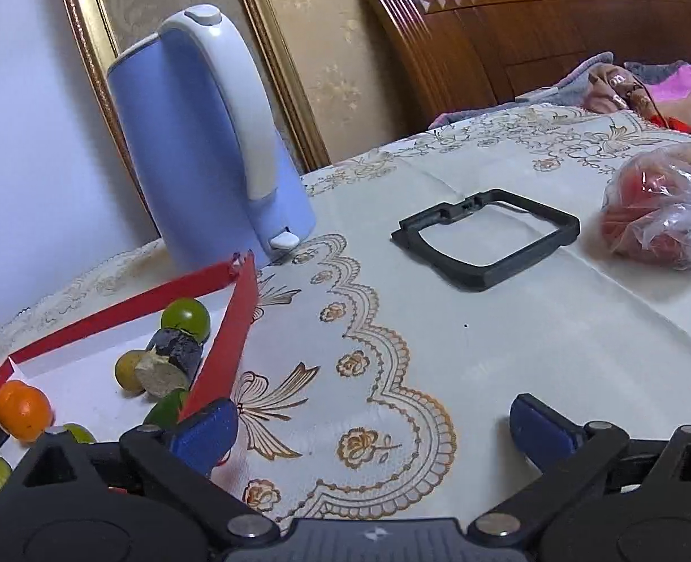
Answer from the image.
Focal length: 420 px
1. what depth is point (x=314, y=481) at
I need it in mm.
About 159 millimetres.
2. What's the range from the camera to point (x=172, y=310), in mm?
About 269 millimetres.
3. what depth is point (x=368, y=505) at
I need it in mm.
About 140 millimetres.
